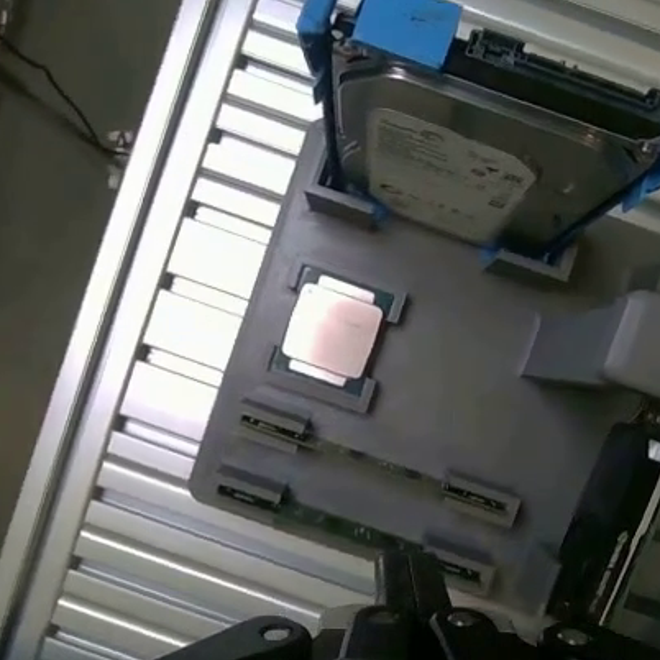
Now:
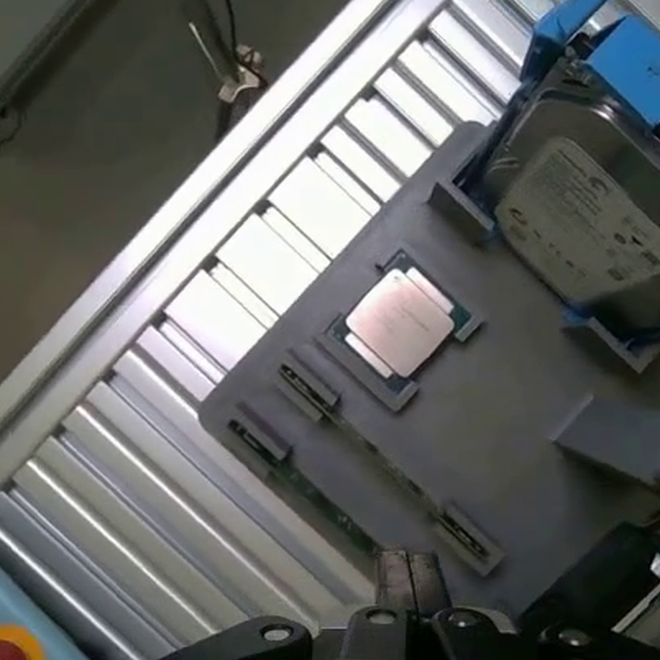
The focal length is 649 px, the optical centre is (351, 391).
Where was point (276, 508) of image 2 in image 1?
[298, 545]
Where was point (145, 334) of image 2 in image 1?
[112, 441]
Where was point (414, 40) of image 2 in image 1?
[235, 69]
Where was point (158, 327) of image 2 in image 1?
[122, 430]
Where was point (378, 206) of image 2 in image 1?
[269, 232]
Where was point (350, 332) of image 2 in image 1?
[291, 359]
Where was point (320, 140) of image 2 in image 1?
[191, 197]
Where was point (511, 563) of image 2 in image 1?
[530, 505]
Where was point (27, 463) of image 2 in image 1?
[59, 603]
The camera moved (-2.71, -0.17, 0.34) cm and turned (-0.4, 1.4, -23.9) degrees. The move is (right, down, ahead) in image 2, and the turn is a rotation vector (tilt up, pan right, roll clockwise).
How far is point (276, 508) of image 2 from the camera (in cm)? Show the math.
Match in image 1: (298, 545)
Lens distortion: small
Corrected for the turn = (298, 545) rotated by (0.4, -1.4, 23.9) degrees = (225, 503)
Disparity in x = 225 - 276 = -51 px
Pixels from centre = 225 - 351 = -126 px
Depth = (focal length · move right - pixels from centre · move ahead) / disparity = (649 · (-2.71) - (-126) · 0.34) / (-51) = (-1758.79 - (-42.84)) / (-51) = -1715.95 / (-51) = 33.6 cm
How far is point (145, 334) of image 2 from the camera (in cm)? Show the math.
Match in image 1: (112, 441)
Lens distortion: small
Corrected for the turn = (112, 441) rotated by (0.4, -1.4, 23.9) degrees = (95, 332)
Disparity in x = 95 - 145 = -50 px
Pixels from centre = 95 - 351 = -256 px
Depth = (focal length · move right - pixels from centre · move ahead) / disparity = (649 · (-2.71) - (-256) · 0.34) / (-50) = (-1758.79 - (-87.04)) / (-50) = -1671.75 / (-50) = 33.4 cm
